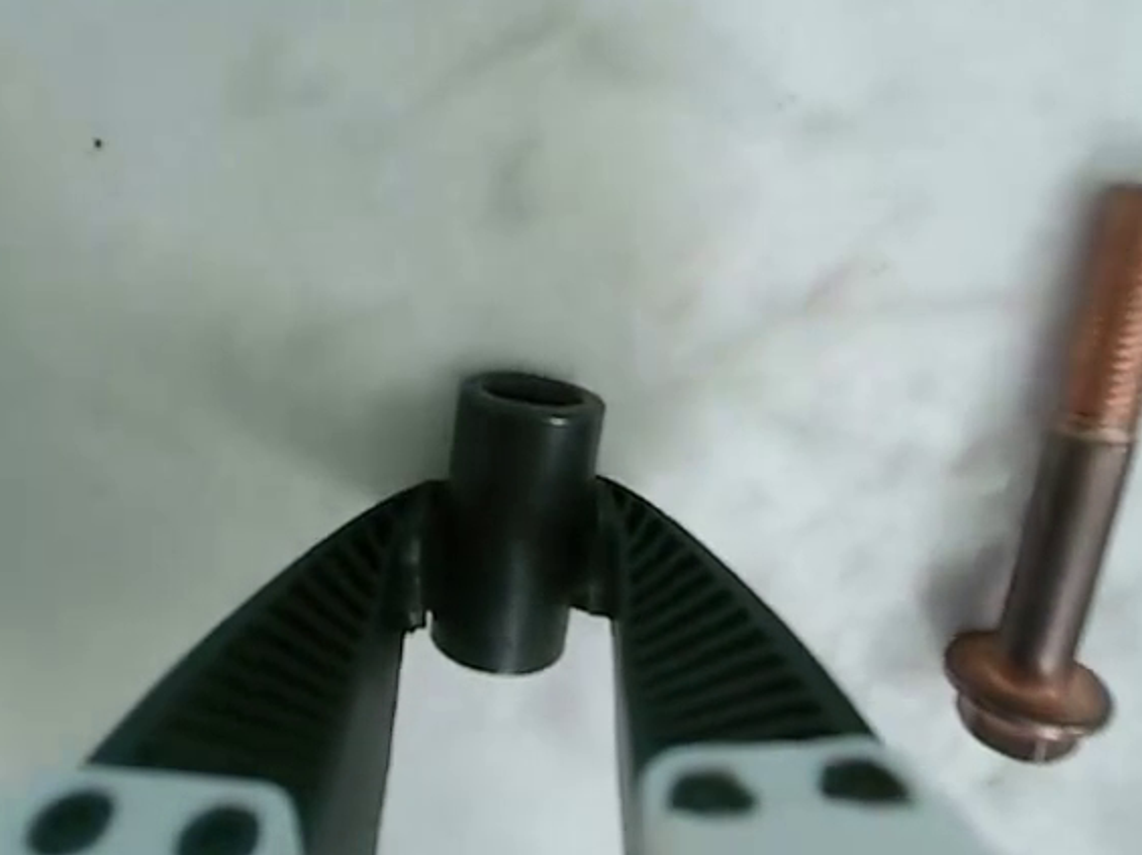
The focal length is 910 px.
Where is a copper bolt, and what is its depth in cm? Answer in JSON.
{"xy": [1072, 480], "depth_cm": 11.2}
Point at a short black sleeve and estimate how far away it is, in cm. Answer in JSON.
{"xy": [528, 421], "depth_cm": 10.7}
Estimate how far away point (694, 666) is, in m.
0.093
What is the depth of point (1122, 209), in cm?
10.3
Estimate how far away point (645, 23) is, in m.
0.100
